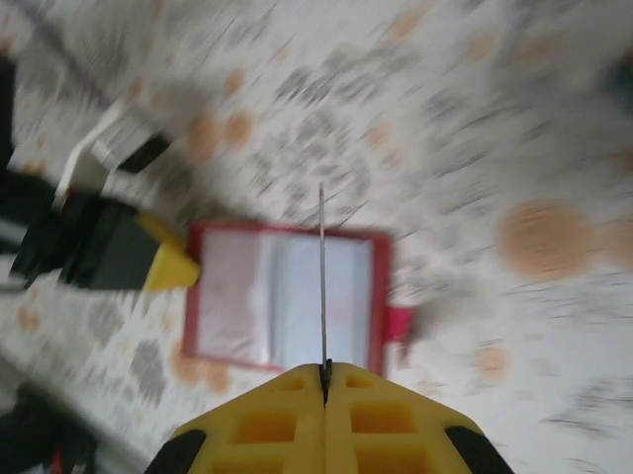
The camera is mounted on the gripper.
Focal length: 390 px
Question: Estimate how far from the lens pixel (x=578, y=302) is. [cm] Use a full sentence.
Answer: From the viewpoint of this photo, pixel (x=578, y=302) is 17.7 cm away.

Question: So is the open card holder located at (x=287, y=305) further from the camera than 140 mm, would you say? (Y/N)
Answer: Y.

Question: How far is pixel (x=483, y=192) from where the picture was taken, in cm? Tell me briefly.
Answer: The depth of pixel (x=483, y=192) is 20.0 cm.

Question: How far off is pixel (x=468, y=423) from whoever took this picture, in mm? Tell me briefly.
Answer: Looking through the camera, pixel (x=468, y=423) is about 63 mm away.

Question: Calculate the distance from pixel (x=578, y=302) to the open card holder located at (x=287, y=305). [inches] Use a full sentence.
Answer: In the real scene, pixel (x=578, y=302) and the open card holder located at (x=287, y=305) are separated by 6.8 in, point to point.

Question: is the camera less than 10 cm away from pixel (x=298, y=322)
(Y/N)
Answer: N.

